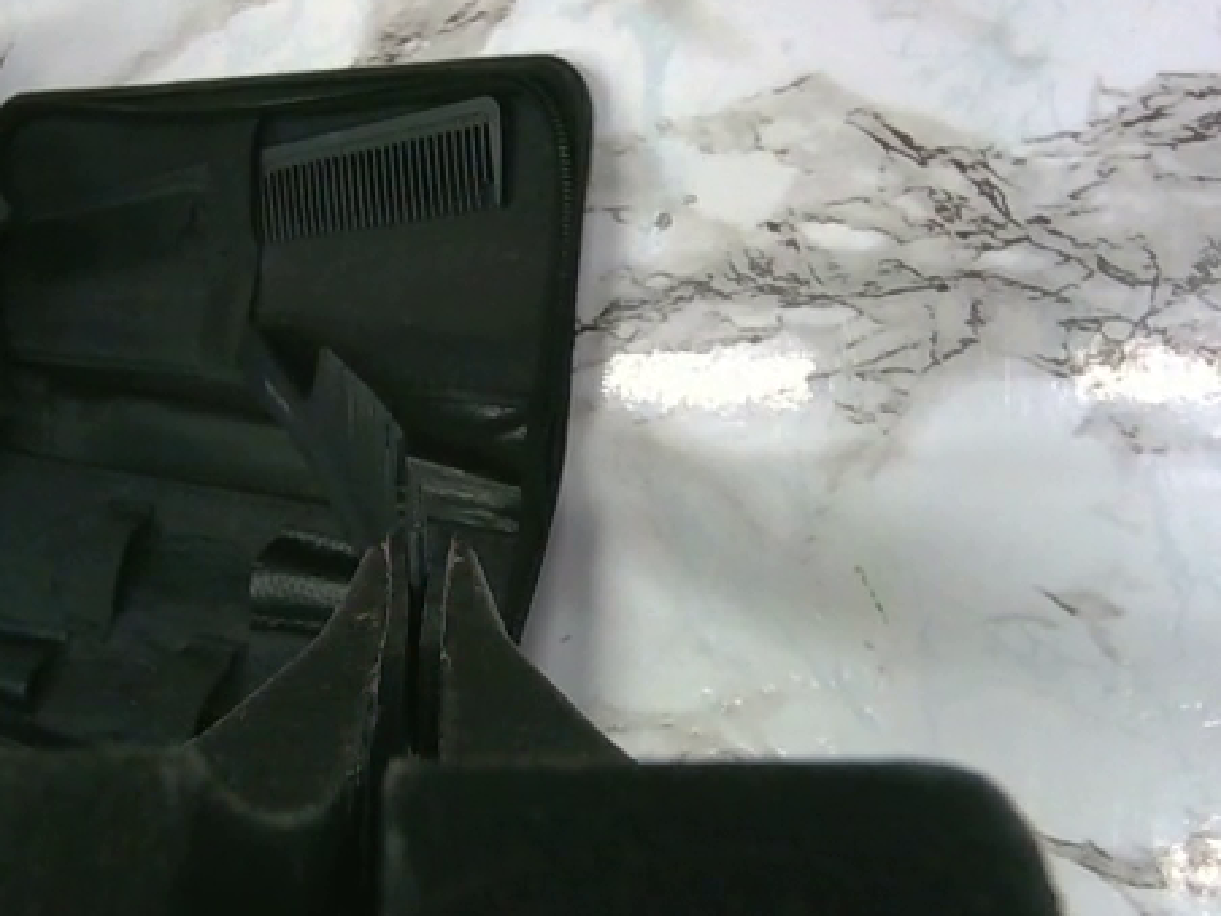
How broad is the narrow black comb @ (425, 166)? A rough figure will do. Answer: 3 cm.
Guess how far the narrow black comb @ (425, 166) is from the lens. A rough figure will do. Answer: 28 cm.
